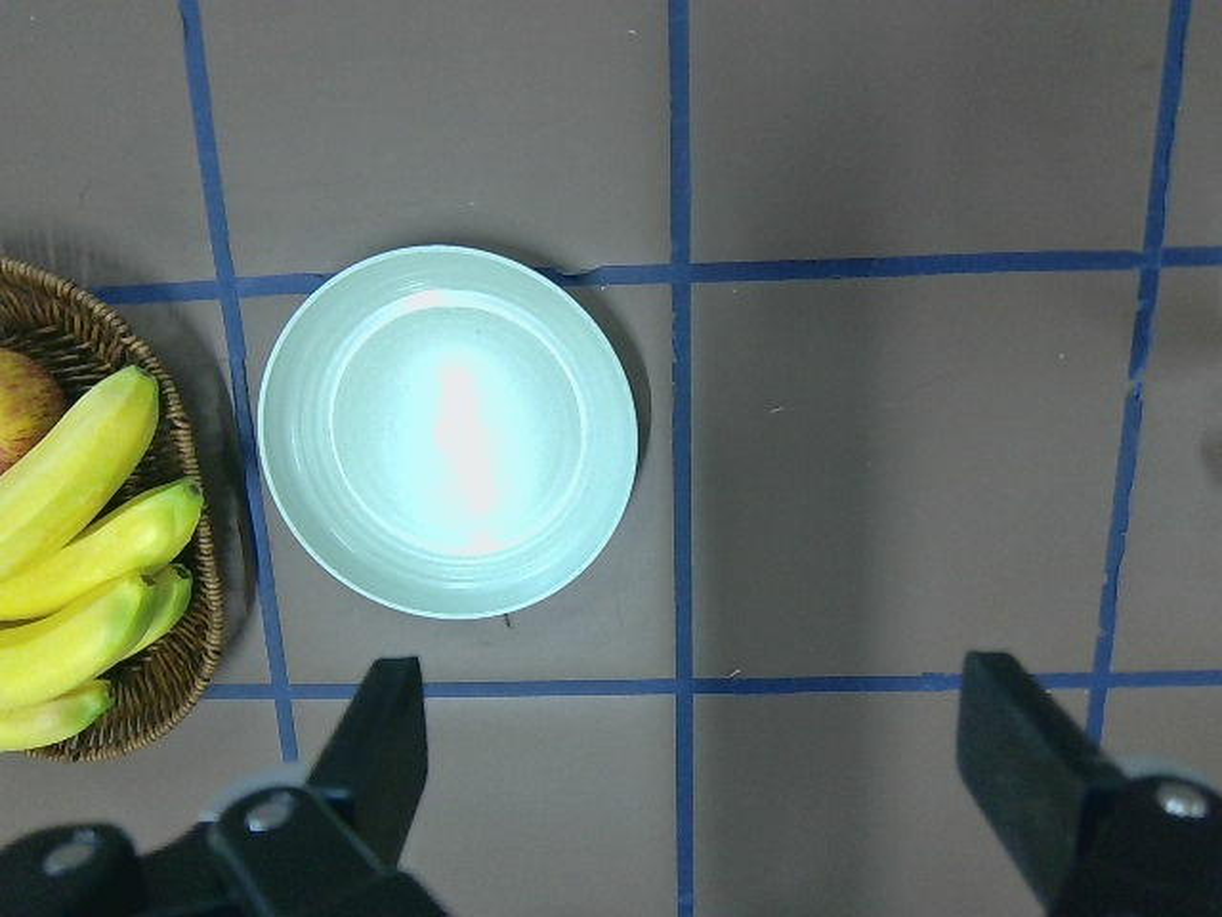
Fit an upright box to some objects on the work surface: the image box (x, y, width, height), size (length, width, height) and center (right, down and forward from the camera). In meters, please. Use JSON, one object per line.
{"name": "light blue plate", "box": [258, 246, 380, 373], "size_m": [0.190, 0.190, 0.023], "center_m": [-0.084, -0.012, 0.473]}

